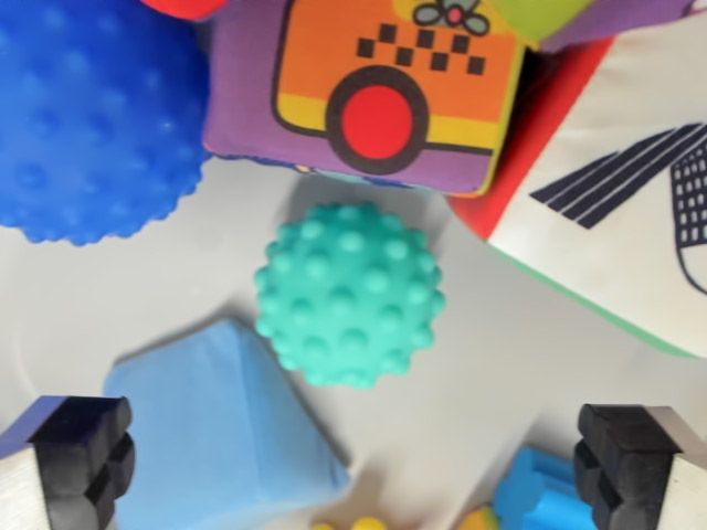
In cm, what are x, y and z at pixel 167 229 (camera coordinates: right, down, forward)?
(-8.0, -1.6, 23.2)

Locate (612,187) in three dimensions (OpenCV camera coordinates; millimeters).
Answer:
(66, -21, 148)

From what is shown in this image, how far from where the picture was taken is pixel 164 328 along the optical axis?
9.68 inches

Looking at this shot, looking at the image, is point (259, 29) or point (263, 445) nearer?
point (259, 29)

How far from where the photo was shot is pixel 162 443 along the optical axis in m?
0.223

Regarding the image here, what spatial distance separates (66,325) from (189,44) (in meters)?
0.143

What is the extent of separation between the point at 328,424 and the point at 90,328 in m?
0.114

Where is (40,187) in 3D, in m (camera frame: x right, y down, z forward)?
(-0.084, -0.021, 0.149)

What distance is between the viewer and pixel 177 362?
23.3 centimetres

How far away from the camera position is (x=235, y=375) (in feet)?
0.731

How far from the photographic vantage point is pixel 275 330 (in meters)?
0.189

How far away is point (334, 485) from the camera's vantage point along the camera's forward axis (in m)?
0.242

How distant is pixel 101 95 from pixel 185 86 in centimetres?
2.5

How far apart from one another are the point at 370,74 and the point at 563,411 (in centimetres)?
18.7

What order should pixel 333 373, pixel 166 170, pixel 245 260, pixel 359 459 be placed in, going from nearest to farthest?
1. pixel 166 170
2. pixel 333 373
3. pixel 245 260
4. pixel 359 459

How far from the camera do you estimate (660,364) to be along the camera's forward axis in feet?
0.813

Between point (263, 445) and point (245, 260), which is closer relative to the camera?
point (263, 445)

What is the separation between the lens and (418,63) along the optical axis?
0.443 feet

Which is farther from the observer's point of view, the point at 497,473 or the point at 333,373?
the point at 497,473

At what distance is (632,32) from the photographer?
13.6cm

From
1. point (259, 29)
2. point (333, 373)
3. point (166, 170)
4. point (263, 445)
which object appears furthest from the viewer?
point (263, 445)

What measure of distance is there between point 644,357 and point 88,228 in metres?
0.226

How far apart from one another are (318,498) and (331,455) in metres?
0.020
